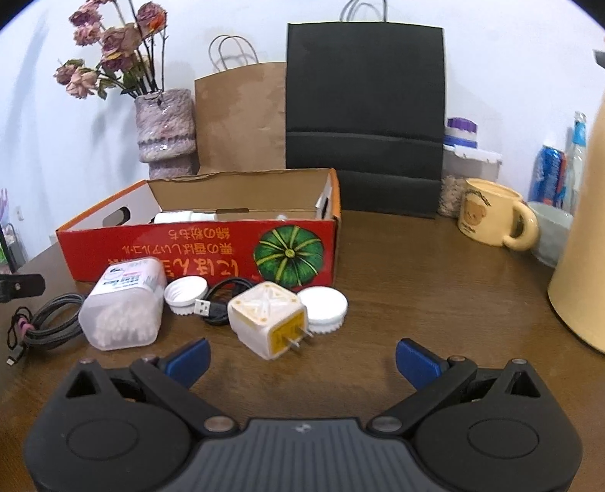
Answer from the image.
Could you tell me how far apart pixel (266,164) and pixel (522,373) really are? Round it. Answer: Approx. 20 in.
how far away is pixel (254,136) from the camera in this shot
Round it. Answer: Approx. 20 in.
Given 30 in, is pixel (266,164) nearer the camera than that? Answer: Yes.
